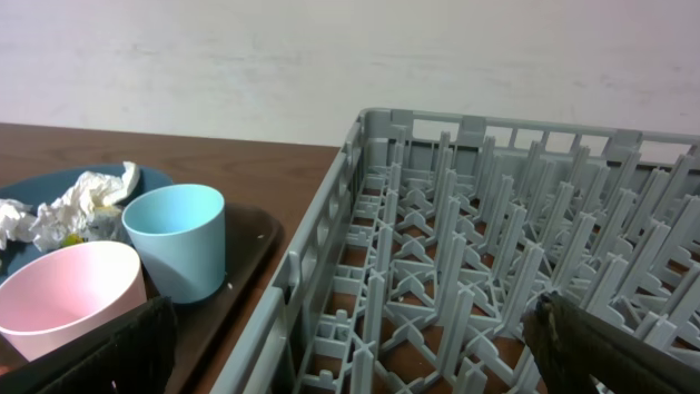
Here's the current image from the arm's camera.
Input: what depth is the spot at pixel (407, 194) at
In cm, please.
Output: Its depth is about 46.9 cm.
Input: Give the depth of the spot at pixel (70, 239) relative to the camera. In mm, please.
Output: Roughly 344 mm from the viewpoint.
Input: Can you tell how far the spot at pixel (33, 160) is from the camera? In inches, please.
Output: Looks like 21.2 in.
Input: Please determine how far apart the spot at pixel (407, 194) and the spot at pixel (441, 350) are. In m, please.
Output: roughly 0.246 m
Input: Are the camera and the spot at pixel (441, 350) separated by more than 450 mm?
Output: No.
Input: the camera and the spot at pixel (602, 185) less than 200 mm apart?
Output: No.
